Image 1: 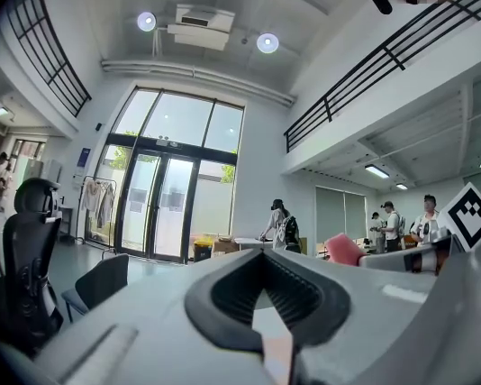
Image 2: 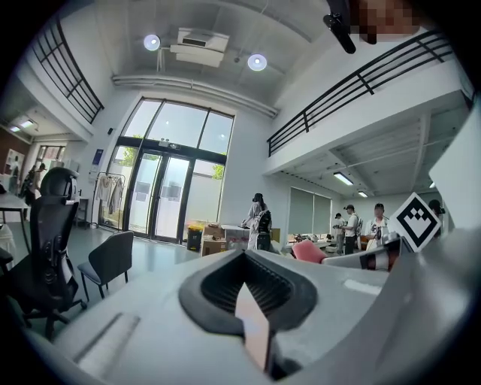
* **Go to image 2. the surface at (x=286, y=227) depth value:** 3.53 metres
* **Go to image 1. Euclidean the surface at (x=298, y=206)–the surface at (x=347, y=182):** 2.42 metres
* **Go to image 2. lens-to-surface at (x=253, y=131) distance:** 3.52 metres
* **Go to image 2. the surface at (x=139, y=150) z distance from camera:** 2.42 metres
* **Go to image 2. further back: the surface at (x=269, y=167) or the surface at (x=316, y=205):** the surface at (x=316, y=205)
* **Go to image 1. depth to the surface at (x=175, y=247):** 2.77 metres
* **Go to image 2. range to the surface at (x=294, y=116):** 2.59 metres
